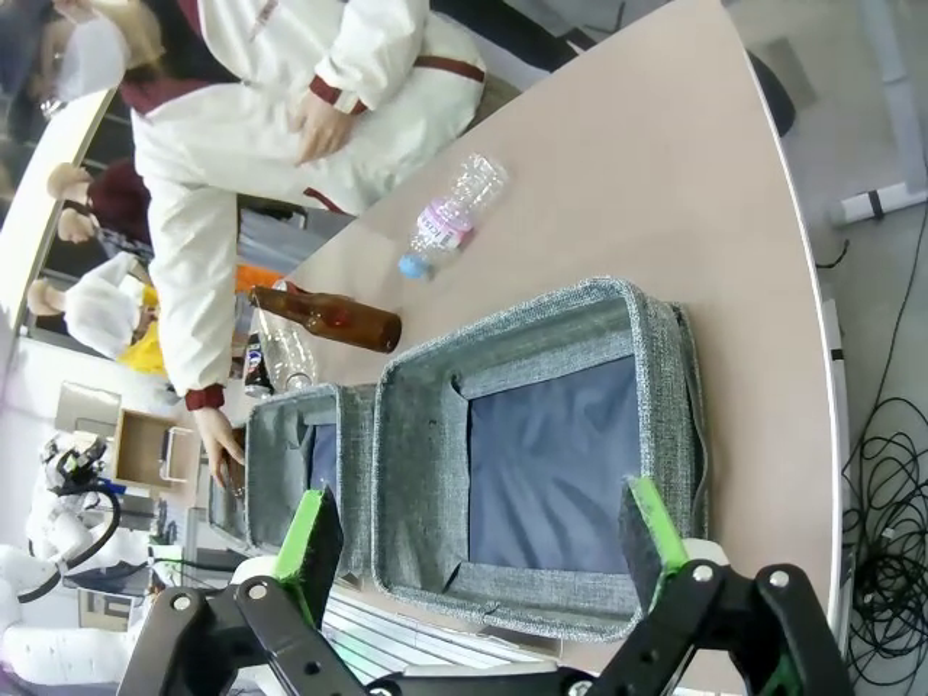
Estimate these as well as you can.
The small plastic bottle seen at (445,224) is roughly 0.056 metres across.
Between the small plastic bottle seen at (445,224) and the dark can, the more distant from the lens is the dark can.
From one end to the other, the small plastic bottle seen at (445,224) is roughly 0.170 metres.
